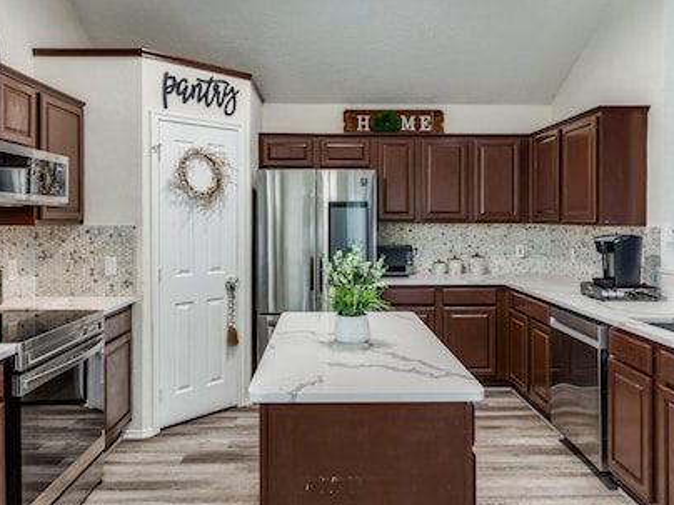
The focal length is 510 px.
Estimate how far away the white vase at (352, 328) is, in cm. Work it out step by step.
Edge pixels: (333, 330), (370, 330)
Physical size ~ 15.5 cm
Size in the image = 370 - 333 = 37 px
Depth = focal length * physical size / size in the image = 510 * 15.5 / 37 = 213.6 cm
